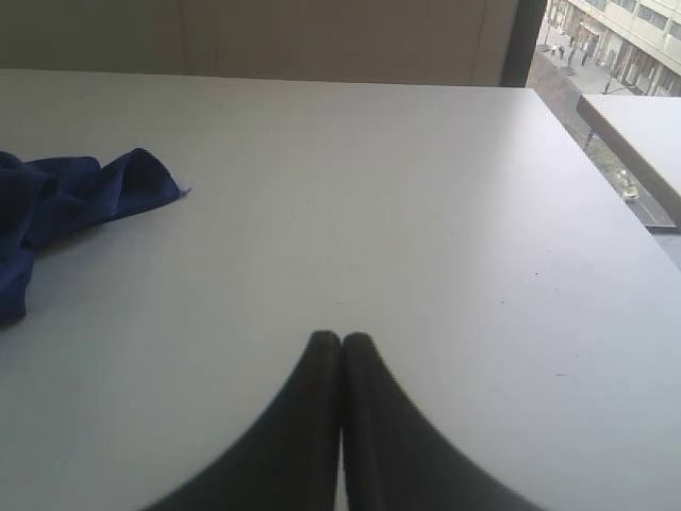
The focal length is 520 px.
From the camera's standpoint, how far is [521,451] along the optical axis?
27.6 centimetres

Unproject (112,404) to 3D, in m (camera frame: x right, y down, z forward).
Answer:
(-0.125, 0.094, 0.290)

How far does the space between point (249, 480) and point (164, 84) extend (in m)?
0.689

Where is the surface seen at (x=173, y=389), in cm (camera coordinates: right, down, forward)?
(-9.4, 8.9, 30.0)

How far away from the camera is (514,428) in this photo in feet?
0.944

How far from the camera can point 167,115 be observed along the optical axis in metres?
0.601

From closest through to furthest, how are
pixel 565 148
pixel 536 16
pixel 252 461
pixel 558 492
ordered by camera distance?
pixel 252 461 → pixel 558 492 → pixel 565 148 → pixel 536 16

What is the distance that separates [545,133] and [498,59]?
1.814ft

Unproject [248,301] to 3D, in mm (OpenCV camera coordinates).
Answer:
(-62, 47, 359)

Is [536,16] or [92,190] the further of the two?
[536,16]

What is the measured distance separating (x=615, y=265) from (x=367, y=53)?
0.719 metres

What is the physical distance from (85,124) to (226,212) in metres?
0.241

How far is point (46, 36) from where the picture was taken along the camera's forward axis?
85.8 centimetres

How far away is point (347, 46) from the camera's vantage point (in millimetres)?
987

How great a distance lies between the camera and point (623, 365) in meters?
0.328

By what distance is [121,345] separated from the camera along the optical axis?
1.064 feet

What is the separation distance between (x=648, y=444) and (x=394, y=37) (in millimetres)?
872

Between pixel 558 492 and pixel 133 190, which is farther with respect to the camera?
pixel 133 190

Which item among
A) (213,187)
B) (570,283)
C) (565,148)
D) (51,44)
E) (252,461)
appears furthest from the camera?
(51,44)

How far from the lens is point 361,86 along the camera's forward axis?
2.306 feet

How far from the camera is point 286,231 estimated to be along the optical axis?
0.429m

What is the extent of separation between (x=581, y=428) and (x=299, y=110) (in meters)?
0.463
